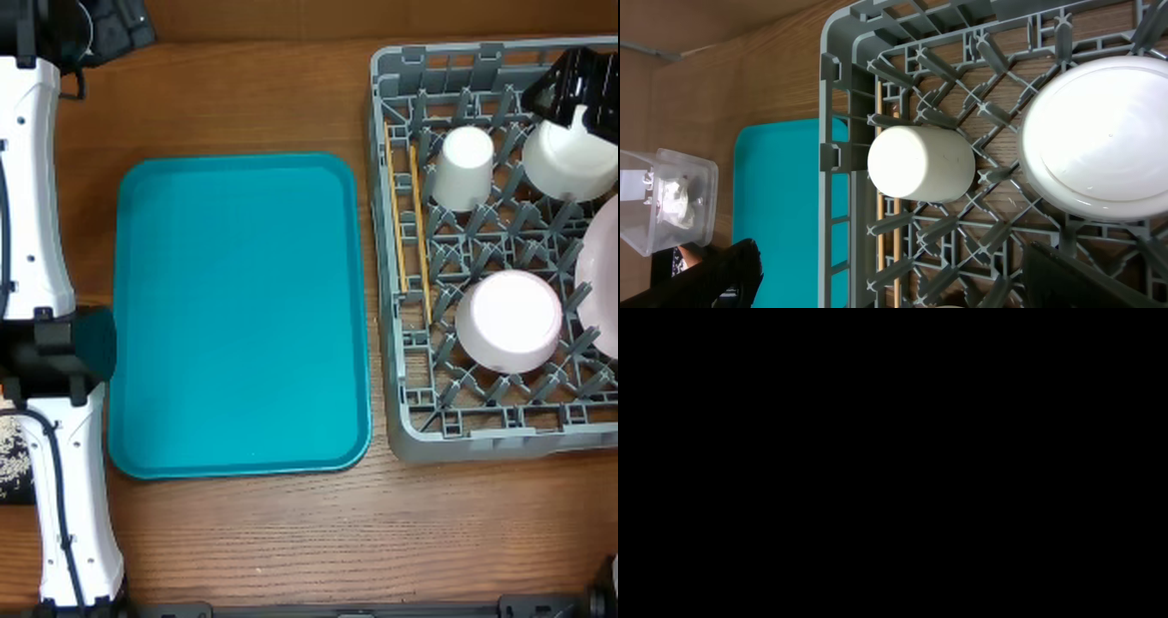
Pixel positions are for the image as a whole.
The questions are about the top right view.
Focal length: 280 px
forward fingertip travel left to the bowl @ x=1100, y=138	8.6 cm.
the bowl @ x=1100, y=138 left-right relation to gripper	Right.
